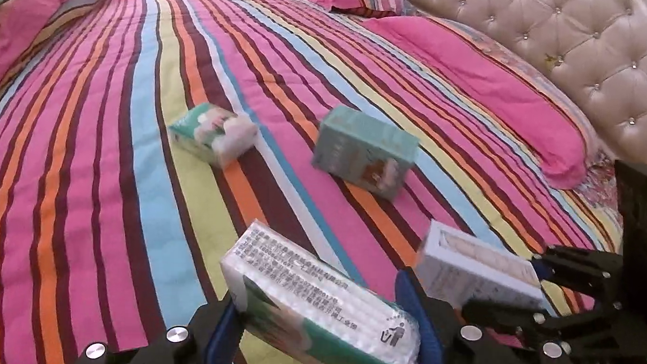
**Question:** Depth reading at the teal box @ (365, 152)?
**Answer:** ~23.8 centimetres

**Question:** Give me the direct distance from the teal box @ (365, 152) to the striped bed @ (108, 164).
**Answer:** ~22.9 centimetres

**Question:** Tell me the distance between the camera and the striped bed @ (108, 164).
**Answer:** ~21.2 centimetres

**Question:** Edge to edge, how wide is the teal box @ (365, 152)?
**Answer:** ~8.2 centimetres

